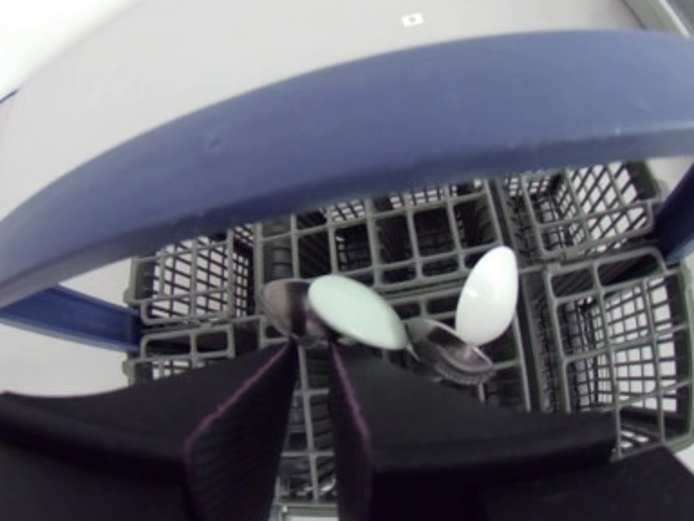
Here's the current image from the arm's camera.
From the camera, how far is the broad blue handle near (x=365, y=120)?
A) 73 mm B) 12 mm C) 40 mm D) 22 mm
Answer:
C
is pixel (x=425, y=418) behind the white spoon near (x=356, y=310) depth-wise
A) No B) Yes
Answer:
A
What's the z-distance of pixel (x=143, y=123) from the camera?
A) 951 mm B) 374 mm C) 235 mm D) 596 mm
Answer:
B
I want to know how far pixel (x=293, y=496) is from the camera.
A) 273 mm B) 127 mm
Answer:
B
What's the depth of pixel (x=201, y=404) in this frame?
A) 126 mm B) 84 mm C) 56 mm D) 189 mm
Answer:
C
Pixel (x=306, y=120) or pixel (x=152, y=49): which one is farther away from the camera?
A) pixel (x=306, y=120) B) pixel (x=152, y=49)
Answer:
B
